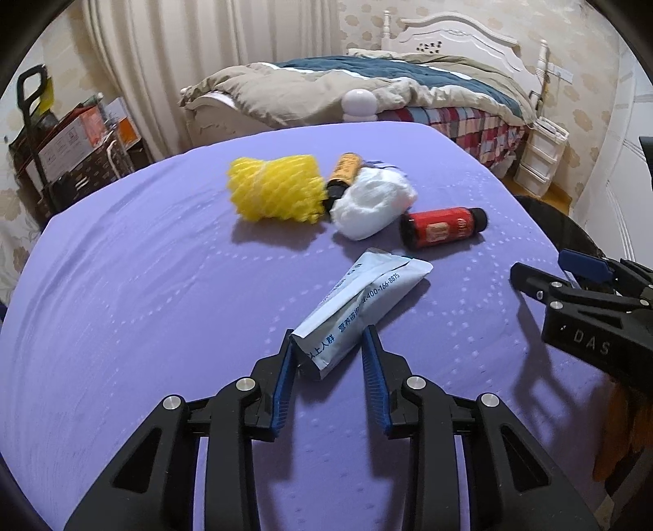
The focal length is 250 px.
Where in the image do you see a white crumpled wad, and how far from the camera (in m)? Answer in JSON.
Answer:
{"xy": [372, 204], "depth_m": 0.144}

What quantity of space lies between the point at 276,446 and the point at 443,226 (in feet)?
0.517

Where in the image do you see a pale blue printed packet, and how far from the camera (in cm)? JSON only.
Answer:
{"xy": [359, 302], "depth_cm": 11.2}

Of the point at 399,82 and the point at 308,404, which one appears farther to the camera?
the point at 399,82

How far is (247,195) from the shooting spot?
0.530ft

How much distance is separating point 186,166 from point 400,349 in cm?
33.0

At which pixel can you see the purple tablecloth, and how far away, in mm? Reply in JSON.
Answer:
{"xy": [143, 286], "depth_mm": 153}

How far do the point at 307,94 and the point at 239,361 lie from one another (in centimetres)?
49.4

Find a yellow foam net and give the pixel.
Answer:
(278, 190)

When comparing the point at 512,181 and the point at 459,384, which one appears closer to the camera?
the point at 459,384

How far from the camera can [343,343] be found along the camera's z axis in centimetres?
11.0

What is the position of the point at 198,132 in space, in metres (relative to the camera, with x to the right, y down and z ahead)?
(-0.823, -0.889, 1.229)

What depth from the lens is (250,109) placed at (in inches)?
18.51

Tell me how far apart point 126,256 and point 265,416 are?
20.8 cm

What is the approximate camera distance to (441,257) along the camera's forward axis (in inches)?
6.20

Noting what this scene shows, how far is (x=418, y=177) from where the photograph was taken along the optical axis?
22.1cm

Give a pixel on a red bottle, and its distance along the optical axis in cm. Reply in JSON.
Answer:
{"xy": [443, 227], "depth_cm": 14.9}

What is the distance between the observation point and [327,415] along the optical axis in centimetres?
10.3

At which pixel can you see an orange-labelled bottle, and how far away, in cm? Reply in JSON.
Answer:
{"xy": [345, 174], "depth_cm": 18.9}

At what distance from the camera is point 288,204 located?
15.8 cm

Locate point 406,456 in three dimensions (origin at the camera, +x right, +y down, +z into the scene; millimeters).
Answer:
(35, 82, 87)

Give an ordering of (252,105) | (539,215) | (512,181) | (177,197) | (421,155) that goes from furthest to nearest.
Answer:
(512,181) → (252,105) → (539,215) → (421,155) → (177,197)

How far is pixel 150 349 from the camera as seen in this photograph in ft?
0.400
